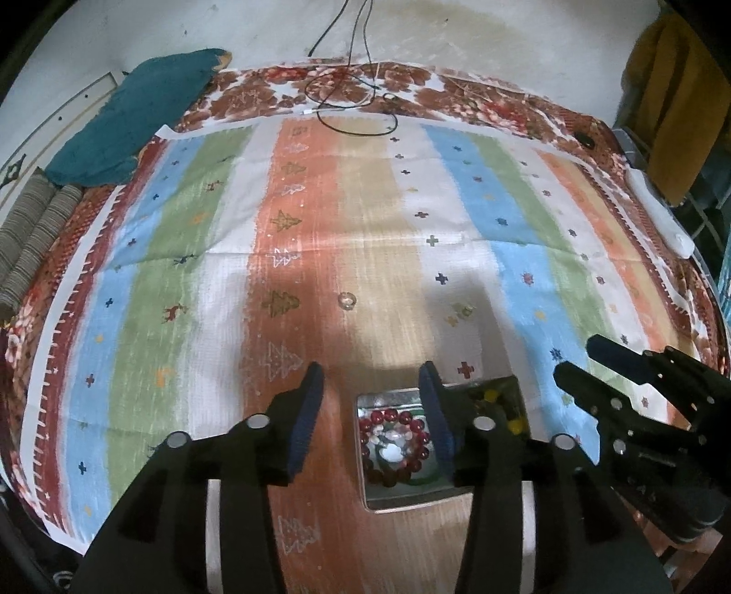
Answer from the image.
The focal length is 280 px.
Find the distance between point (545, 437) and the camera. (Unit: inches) About 9.2 inches
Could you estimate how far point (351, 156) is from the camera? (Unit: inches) About 17.6 inches
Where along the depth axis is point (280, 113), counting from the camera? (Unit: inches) About 20.8 inches
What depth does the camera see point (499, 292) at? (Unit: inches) About 12.8 inches
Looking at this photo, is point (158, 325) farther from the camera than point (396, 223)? No
